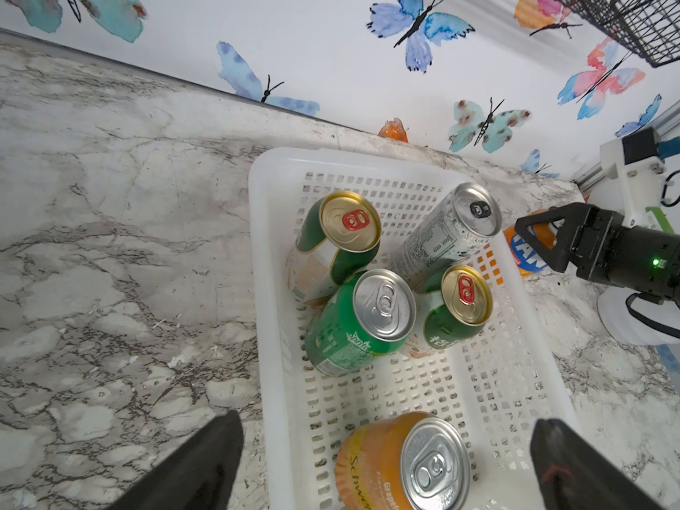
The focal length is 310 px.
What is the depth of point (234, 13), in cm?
35.3
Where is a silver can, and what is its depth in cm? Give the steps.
Pixel: (461, 226)
Endpoints: (426, 216), (464, 258)
Size in the image = √((464 - 426)² + (258 - 216)²) = 57 px
Real size ≈ 5.1 cm
Distance from the camera = focal length × real size / size in the image = 310 × 5.1 / 57 = 27.7 cm
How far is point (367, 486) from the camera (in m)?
0.22
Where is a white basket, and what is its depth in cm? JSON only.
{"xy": [489, 385], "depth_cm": 35.0}
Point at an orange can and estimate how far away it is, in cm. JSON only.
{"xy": [401, 465], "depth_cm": 19.4}
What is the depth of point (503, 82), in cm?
49.1
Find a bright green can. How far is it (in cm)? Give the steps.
Pixel: (361, 329)
Endpoints: (330, 299), (392, 352)
Size in the image = √((392 - 330)² + (352 - 299)²) = 82 px
Real size ≈ 6.0 cm
Distance from the camera = focal length × real size / size in the image = 310 × 6.0 / 82 = 22.7 cm
